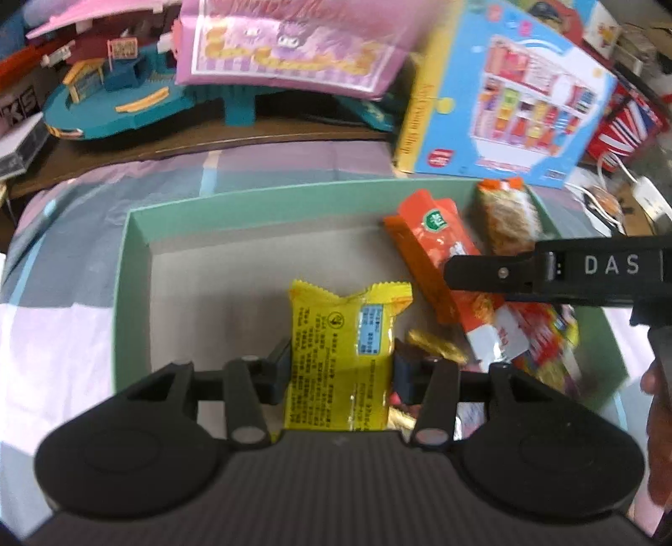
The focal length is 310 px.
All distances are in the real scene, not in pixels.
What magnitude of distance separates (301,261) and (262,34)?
20.0cm

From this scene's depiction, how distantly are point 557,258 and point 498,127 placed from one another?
1.014ft

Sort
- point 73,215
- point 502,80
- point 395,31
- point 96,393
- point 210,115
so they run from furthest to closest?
point 210,115 > point 502,80 > point 73,215 > point 395,31 > point 96,393

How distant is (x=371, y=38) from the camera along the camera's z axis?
220 mm

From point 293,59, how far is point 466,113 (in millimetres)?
192

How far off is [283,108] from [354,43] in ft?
0.456

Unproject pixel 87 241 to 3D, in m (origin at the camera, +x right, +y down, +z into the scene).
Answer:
(-0.237, -0.028, 0.223)

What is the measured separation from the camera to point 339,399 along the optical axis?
139 mm

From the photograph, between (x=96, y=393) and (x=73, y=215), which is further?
(x=73, y=215)

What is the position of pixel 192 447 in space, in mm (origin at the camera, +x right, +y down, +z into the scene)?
(-30, 37, 52)

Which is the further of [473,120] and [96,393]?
[473,120]

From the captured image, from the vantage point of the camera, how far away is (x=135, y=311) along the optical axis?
0.584 feet

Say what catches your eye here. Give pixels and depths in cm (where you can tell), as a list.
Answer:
- orange packet (437,248)
- yellow snack packet (345,336): 14.4 cm
- checked bedsheet (63,261)
- mint-green box (135,252): 19.0 cm
- pink bag (294,42): 21.7 cm

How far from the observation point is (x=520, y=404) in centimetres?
6.7

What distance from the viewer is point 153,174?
27.6 centimetres

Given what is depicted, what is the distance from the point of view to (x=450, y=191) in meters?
0.270

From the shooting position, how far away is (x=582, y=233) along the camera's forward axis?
1.158 ft

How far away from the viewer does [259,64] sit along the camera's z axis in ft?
0.738
